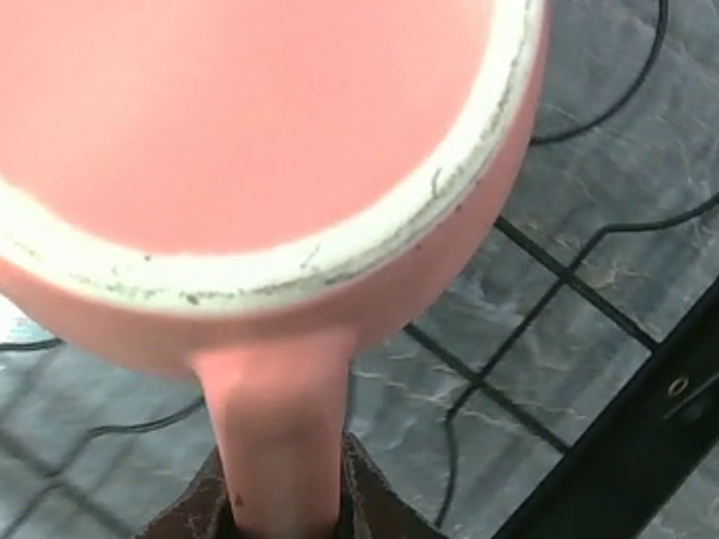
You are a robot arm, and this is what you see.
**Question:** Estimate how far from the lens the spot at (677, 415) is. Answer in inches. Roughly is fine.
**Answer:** 7

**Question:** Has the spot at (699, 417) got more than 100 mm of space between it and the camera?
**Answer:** Yes

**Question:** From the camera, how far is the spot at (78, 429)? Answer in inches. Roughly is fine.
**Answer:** 9

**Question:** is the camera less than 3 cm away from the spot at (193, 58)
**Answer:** No

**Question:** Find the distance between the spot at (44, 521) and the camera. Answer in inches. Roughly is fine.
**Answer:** 9

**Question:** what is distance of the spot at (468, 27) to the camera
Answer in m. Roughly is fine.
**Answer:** 0.08

